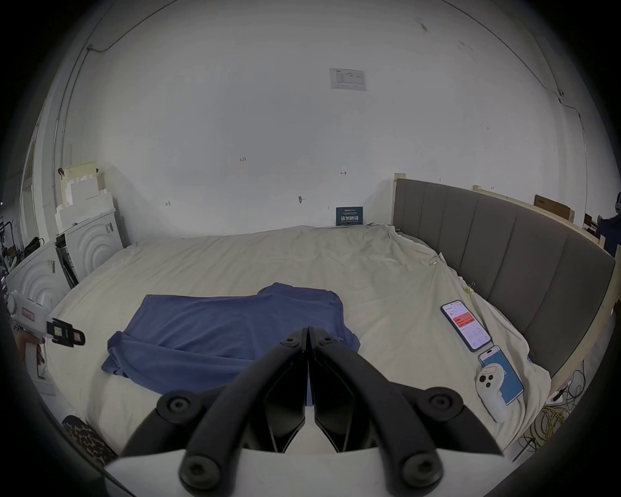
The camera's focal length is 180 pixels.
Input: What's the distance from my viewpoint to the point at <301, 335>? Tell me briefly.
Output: From the viewpoint of this photo, the point at <301, 335> is 10 cm away.
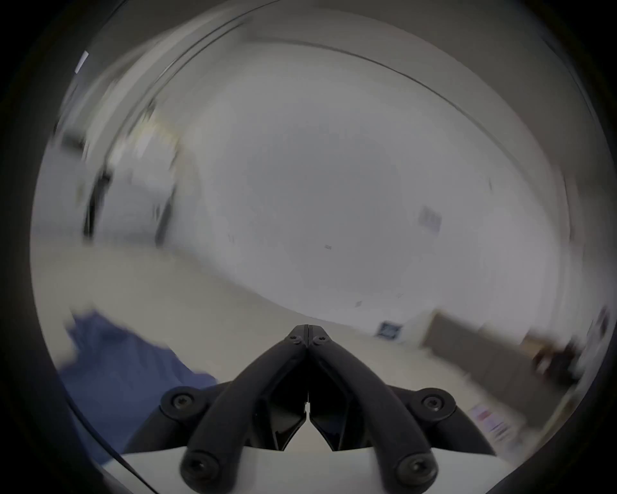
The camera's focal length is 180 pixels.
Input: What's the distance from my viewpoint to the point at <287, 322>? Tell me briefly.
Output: From the viewpoint of this photo, the point at <287, 322> is 87 cm away.
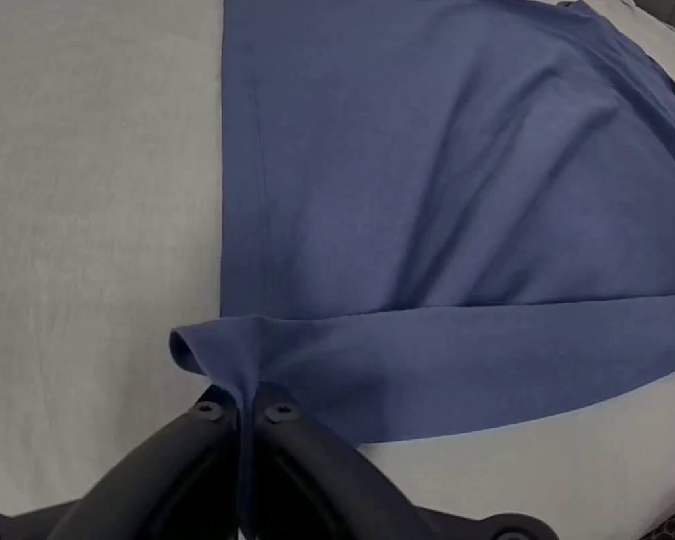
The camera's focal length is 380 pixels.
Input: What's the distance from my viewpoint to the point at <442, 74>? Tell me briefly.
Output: From the viewpoint of this photo, the point at <442, 74> is 25 cm away.
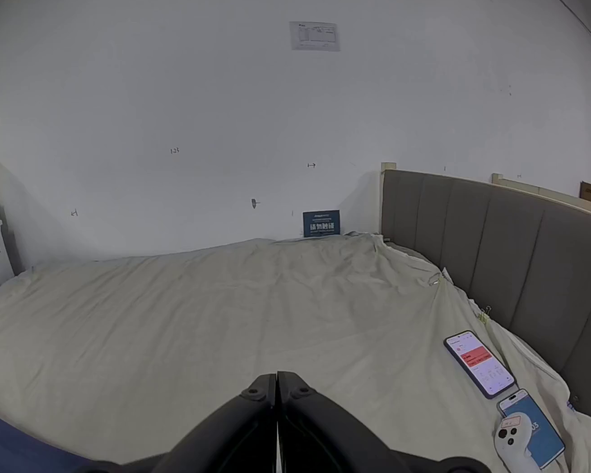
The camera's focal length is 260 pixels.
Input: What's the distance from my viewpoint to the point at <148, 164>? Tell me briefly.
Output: From the viewpoint of this photo, the point at <148, 164> is 103 cm away.
